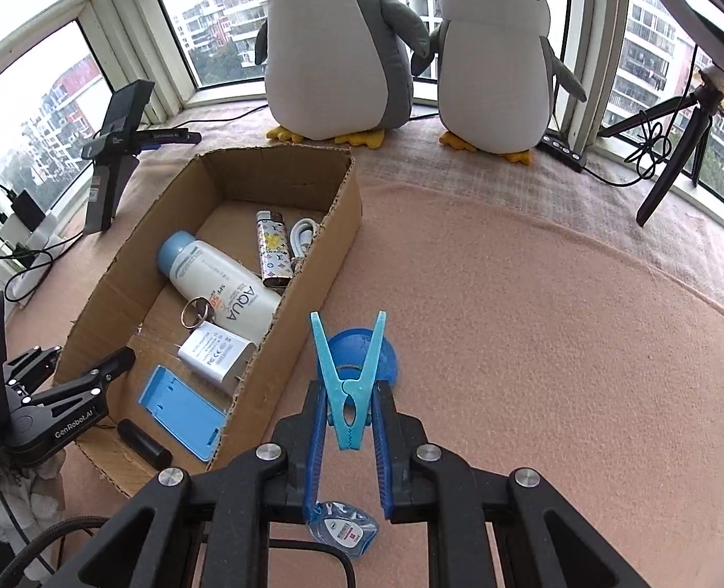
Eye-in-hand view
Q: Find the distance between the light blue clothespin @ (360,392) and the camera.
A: 11.0 centimeters
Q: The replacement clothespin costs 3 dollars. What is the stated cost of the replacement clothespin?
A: 3 dollars
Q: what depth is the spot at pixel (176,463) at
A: 17.3 centimeters
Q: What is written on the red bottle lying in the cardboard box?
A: The bottle is white rather than red, and it bears the word "AQUA".
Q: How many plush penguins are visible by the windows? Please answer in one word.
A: Two
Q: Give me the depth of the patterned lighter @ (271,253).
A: 22.7 centimeters
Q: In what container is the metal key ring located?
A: The metal key ring is in the open cardboard box.
